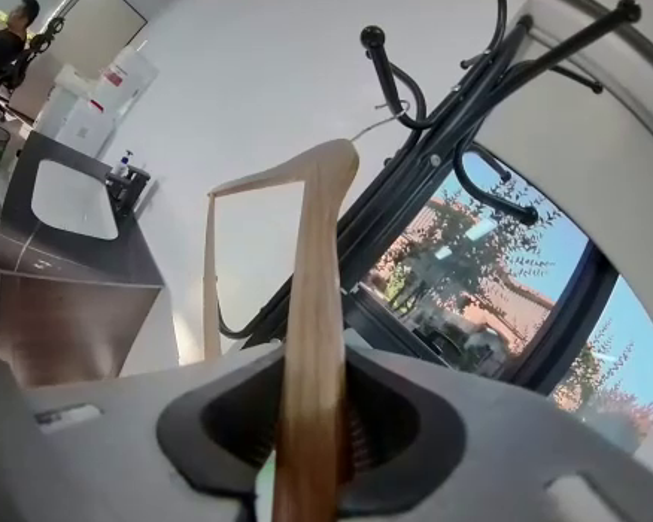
Compared with the point at (434, 152), is the point at (246, 143) closer to the camera? (yes/no) no
The point at (284, 99) and the point at (191, 38): which is further from the camera? Use a full sentence. Between the point at (284, 99) and the point at (191, 38), the more distant from the lens is the point at (191, 38).
What is the distance between the camera and the point at (479, 363)? (in centimetres) Round it. Use a full sentence. The camera is separated from the point at (479, 363) by 64 cm.
Distance, the point at (191, 38) to the point at (131, 185)? (in centimetres) Round it. Use a full sentence. In the real scene, the point at (191, 38) and the point at (131, 185) are separated by 112 cm, point to point.
In three-dimensional space, how far apart are the point at (434, 152) and the point at (479, 363)? (in centimetres) Round it. Use a full sentence. The distance from the point at (434, 152) to the point at (479, 363) is 73 cm.
Taking depth into account, what's the distance between the point at (148, 358) and the point at (246, 143)? (in centimetres) Round it. Use a full sentence. A string stretched from the point at (148, 358) to the point at (246, 143) would measure 79 cm.
